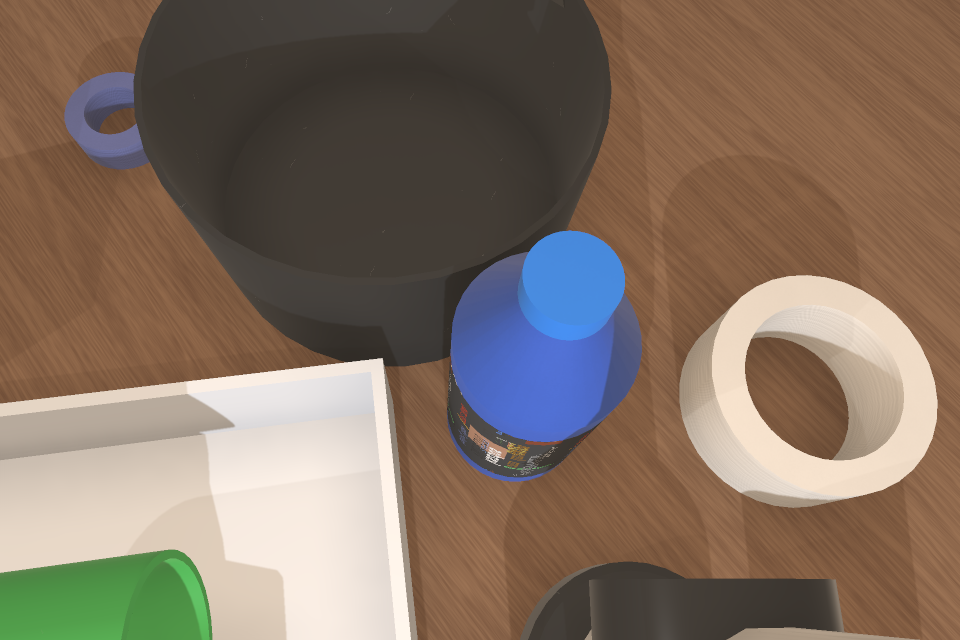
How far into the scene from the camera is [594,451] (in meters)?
0.36

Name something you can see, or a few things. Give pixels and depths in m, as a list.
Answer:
- bottle [540,355]: 0.223 m

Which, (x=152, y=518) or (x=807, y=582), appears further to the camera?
(x=152, y=518)

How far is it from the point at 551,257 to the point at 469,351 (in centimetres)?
5.2

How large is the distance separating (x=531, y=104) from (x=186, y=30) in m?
0.18

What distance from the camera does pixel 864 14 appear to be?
0.48 meters

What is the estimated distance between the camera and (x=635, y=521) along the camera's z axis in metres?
0.35

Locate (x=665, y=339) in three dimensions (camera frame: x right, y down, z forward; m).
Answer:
(0.102, 0.011, 0.388)

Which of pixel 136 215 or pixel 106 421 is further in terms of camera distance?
pixel 136 215

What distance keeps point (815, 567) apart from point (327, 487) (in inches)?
9.60

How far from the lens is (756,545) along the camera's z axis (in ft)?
1.16

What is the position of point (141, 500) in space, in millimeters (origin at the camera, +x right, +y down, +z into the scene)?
(-163, 87, 341)

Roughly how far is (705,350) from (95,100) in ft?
1.19

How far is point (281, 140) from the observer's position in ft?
1.36

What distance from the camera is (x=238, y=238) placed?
391mm

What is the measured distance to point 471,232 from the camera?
40.0 centimetres

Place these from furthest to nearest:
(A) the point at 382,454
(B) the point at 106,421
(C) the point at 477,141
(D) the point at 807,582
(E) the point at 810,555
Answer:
(C) the point at 477,141 → (E) the point at 810,555 → (B) the point at 106,421 → (A) the point at 382,454 → (D) the point at 807,582

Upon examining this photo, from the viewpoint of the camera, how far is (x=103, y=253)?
0.39 metres
